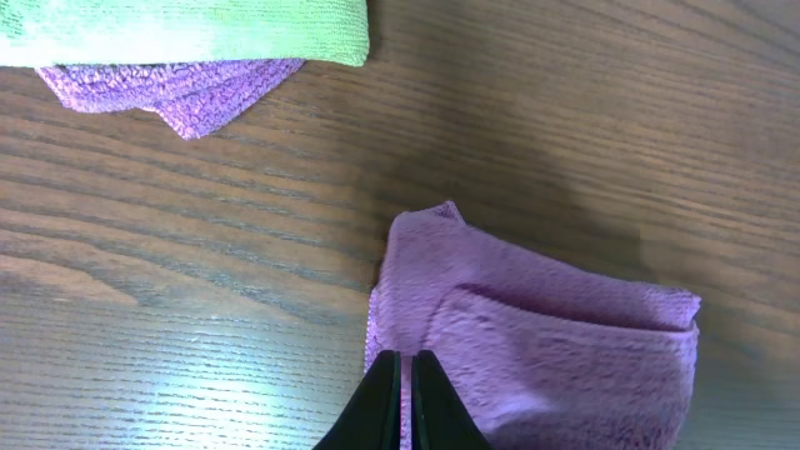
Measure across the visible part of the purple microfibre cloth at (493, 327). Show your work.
Physical span ≈ 13.8 cm
Edge pixels: (368, 323), (696, 336)
Apparent span = √((696 − 368)² + (336 − 323)²) = 328 px
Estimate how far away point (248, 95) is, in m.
0.186
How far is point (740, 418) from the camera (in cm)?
23.9
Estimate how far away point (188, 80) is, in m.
0.166
